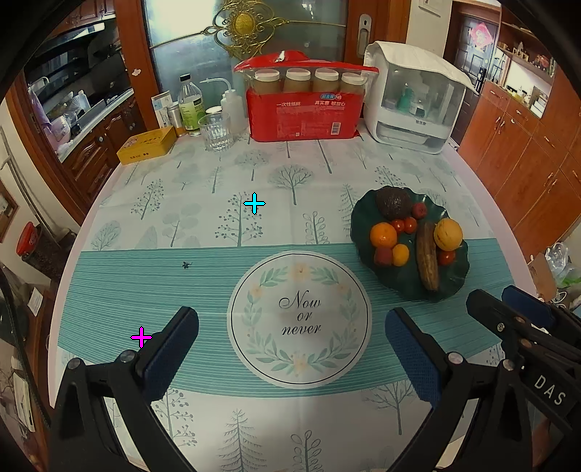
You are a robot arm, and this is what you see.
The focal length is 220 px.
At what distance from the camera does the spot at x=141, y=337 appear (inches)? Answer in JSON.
{"value_in": 11}
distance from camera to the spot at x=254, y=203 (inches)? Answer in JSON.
{"value_in": 16}
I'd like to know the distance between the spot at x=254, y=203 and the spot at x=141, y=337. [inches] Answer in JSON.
{"value_in": 12}
